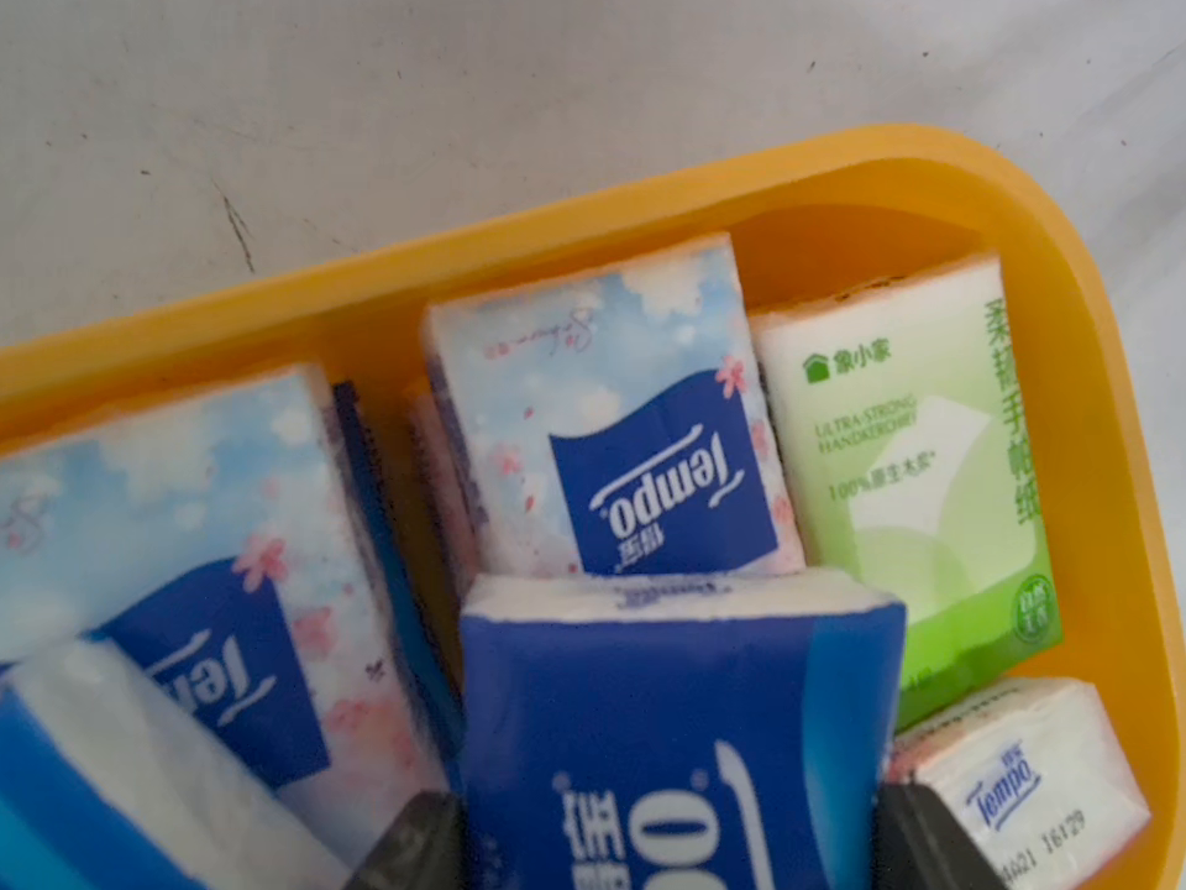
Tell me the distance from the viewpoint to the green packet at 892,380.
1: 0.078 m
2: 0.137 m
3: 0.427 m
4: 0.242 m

2

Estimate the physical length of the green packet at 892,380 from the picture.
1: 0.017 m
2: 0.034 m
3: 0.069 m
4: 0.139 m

3

